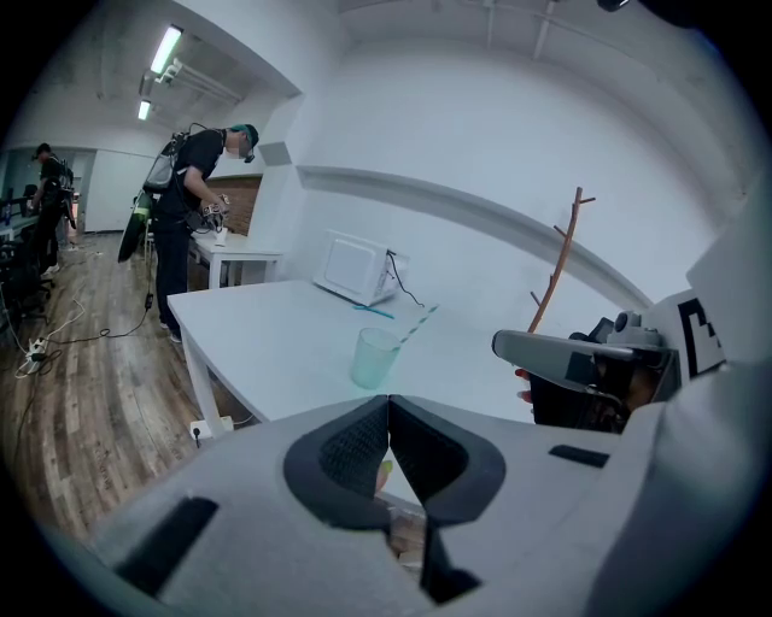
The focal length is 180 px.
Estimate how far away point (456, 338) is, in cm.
76.2
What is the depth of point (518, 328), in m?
1.032
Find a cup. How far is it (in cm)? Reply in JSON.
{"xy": [376, 356], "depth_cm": 28.7}
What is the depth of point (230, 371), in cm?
23.0
